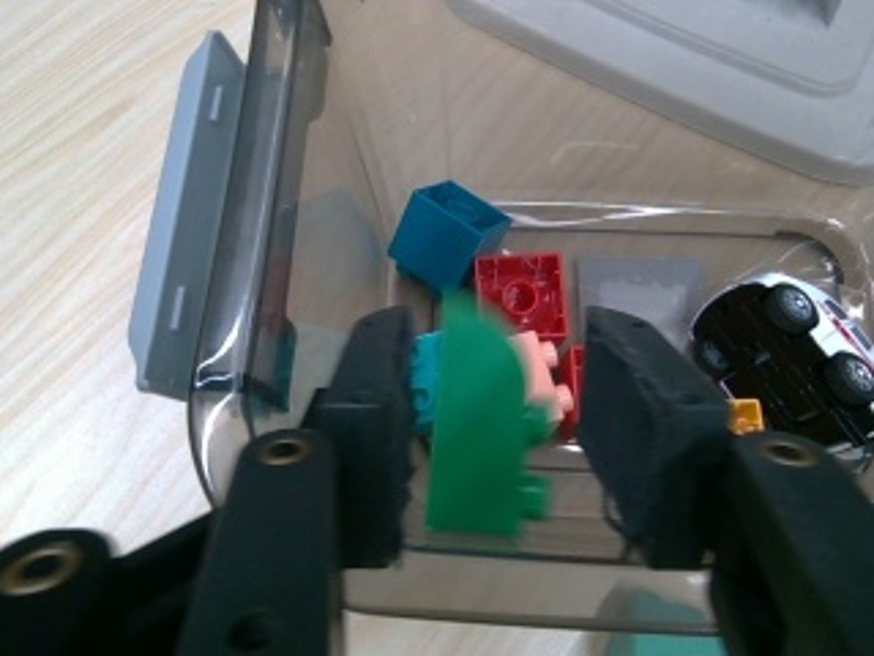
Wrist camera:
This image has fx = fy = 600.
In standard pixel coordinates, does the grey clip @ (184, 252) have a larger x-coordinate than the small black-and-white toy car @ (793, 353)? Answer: No
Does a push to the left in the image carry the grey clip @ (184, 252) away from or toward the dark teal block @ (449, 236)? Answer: Away from
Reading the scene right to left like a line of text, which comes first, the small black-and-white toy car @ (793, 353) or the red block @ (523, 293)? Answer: The small black-and-white toy car
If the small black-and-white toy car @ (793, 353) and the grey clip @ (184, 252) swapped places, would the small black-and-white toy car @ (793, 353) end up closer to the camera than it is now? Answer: Yes
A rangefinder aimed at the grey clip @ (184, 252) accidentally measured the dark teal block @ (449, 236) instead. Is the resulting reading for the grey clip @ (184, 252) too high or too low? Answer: Too high
